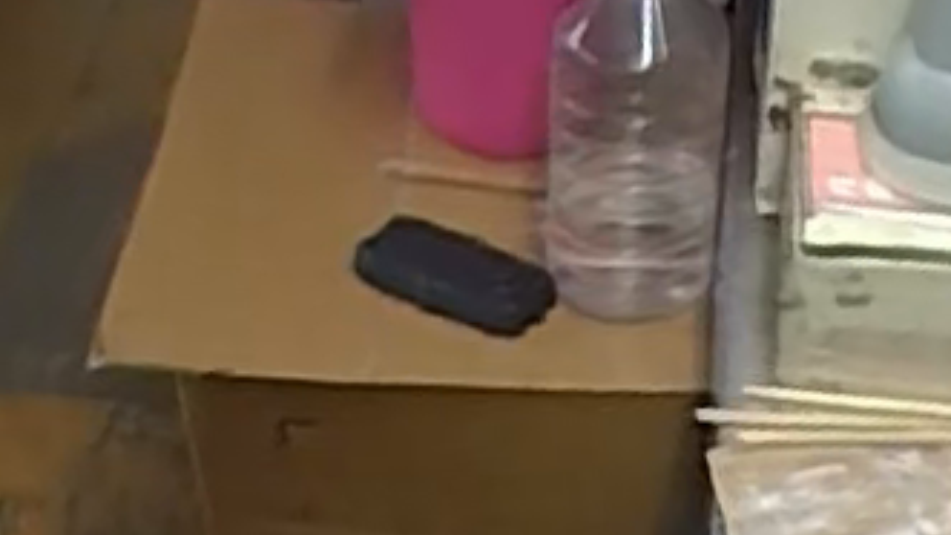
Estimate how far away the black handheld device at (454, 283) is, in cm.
98.4
